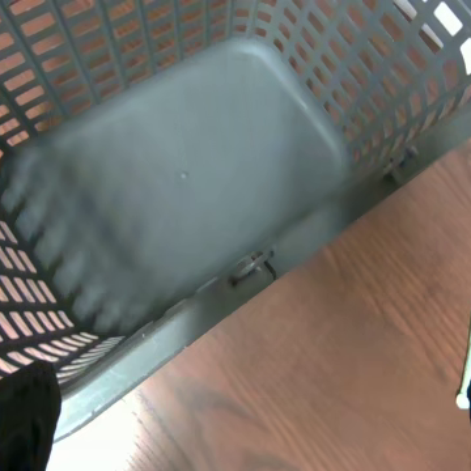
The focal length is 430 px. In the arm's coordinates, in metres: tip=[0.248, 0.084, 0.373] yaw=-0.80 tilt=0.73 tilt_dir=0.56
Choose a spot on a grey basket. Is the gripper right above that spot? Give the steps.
Grey basket: at (110, 155)
Going straight down, the gripper lands at: (194, 353)
Gap right in the image ≈ -0.106 m
Gap up in the image ≈ 0.221 m
Image right, in the arm's axes = (cos(yaw), sin(yaw)) = (cos(-0.80), sin(-0.80)) = (0.697, -0.717)
Image up, in the arm's axes = (-sin(yaw), cos(yaw)) = (0.717, 0.697)
Move = gap right × image right + gap up × image up = -0.106 × (0.697, -0.717) + 0.221 × (0.717, 0.697) = (0.085, 0.230) m
New position = tip + move = (0.248, 0.084) + (0.085, 0.230) = (0.333, 0.314) m
Distance to move = √(0.085² + 0.230²) = 0.245 m
Lined up (within 0.02 m)? 0.245 ≥ 0.02, so no
